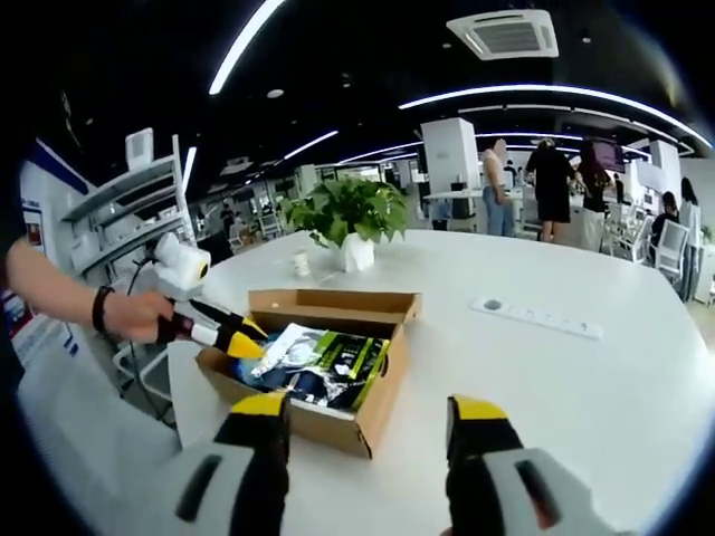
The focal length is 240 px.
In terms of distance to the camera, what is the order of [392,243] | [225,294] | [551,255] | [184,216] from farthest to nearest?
[184,216]
[392,243]
[225,294]
[551,255]

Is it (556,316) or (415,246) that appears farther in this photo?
(415,246)

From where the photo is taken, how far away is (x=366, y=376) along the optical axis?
250mm

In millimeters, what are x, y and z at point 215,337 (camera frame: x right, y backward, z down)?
(-179, -231, 60)

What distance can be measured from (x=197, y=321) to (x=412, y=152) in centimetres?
643.4

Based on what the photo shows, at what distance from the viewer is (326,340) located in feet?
1.030

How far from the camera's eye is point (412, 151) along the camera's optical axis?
211.29 inches

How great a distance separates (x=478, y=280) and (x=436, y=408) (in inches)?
15.58

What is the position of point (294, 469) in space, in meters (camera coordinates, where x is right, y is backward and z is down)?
(-0.084, -0.202, 0.212)

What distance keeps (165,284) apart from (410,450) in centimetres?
34.4

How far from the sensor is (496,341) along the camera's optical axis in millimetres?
350

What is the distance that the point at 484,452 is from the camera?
53 mm

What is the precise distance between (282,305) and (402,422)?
0.360m

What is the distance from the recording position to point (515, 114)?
3570 mm

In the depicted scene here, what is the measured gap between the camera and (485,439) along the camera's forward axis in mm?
60

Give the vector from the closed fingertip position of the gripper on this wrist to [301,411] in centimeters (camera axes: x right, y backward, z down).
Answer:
(-7.9, -8.2, 7.2)

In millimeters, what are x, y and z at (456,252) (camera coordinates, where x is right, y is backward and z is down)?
(316, -784, -121)

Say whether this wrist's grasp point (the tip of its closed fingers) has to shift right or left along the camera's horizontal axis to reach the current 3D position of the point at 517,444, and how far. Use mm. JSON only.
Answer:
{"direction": "right", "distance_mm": 37}

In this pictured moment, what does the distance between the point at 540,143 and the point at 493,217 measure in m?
1.141

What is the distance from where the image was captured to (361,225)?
63.4 centimetres

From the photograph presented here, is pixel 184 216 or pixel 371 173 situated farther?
pixel 371 173

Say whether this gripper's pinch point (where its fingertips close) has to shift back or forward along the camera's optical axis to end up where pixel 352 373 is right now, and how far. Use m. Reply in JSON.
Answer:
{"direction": "forward", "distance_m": 0.128}

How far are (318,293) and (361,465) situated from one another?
381 mm

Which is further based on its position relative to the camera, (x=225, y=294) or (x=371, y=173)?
(x=371, y=173)

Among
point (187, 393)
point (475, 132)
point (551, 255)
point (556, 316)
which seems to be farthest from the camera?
point (475, 132)

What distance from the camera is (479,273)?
602 millimetres

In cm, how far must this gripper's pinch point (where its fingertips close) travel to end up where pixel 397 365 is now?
16.4
